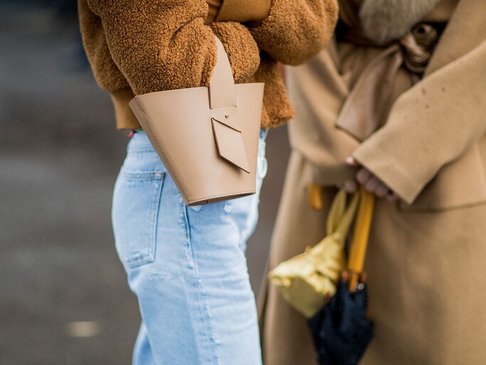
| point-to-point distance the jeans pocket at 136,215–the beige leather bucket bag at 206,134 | 22 cm. |
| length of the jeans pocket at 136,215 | 16 cm. |
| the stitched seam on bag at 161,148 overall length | 18 cm. |
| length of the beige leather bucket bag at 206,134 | 25 cm. |
